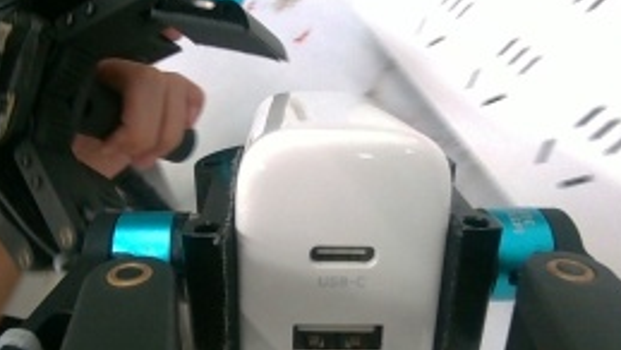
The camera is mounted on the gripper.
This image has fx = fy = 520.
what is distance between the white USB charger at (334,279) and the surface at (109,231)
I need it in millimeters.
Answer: roughly 40 millimeters
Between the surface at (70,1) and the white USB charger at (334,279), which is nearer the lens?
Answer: the white USB charger at (334,279)
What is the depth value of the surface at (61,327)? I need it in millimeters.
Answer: roughly 75 millimeters
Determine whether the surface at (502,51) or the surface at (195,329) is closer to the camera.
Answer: the surface at (195,329)
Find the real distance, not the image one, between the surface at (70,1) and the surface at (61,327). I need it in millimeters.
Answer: roughly 154 millimeters
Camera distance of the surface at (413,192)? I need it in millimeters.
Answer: roughly 84 millimeters
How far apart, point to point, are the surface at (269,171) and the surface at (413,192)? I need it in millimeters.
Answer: roughly 23 millimeters
